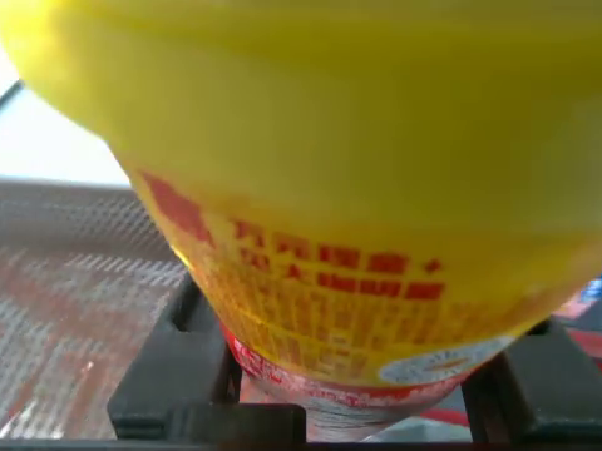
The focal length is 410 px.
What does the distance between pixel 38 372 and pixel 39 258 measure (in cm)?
11.9

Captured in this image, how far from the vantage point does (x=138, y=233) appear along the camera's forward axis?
419 mm

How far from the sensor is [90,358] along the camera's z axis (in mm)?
377

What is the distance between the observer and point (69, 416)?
0.351m

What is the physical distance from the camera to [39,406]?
0.356m

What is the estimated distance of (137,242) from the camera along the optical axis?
42.5cm

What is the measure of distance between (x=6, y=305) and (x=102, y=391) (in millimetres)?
141

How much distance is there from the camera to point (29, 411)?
0.353 meters

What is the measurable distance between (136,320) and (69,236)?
12.2 cm

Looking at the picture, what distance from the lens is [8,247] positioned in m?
0.437

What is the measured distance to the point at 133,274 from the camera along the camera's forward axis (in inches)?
16.48

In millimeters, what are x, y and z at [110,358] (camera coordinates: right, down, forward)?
(-170, 120, 375)

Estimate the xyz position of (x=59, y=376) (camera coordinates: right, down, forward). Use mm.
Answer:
(-214, 134, 369)

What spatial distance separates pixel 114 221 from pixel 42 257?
90 millimetres
